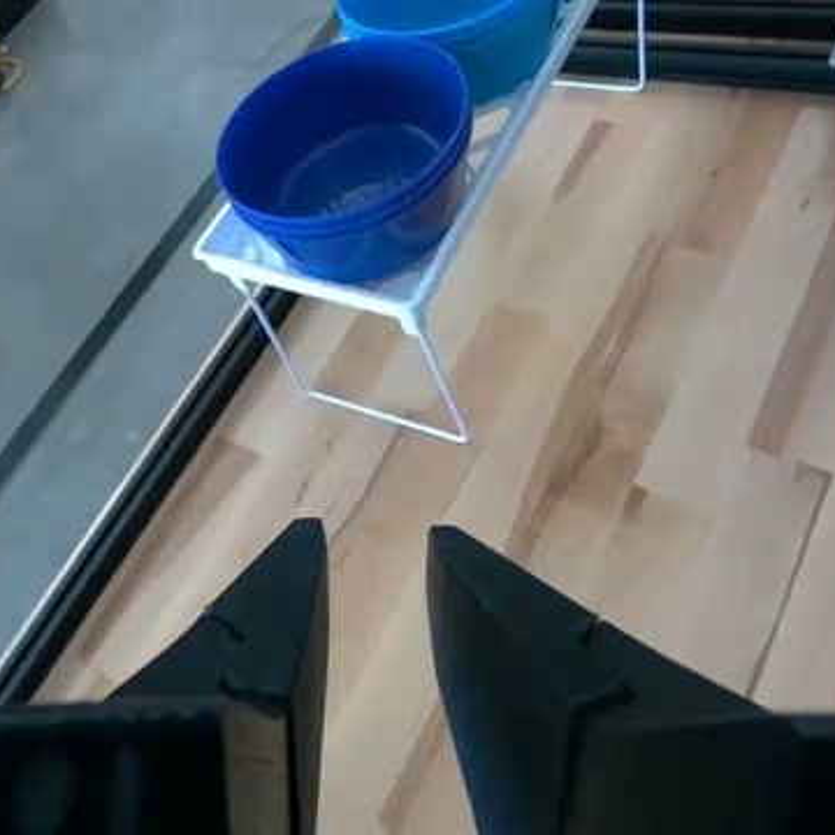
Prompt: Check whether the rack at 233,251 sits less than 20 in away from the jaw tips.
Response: Yes

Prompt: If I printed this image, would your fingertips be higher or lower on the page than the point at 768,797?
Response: Higher

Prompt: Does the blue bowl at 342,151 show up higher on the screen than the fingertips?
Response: Yes

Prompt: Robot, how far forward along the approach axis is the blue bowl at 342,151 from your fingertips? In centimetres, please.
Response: 32.4 cm

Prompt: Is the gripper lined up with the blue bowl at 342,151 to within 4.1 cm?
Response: No

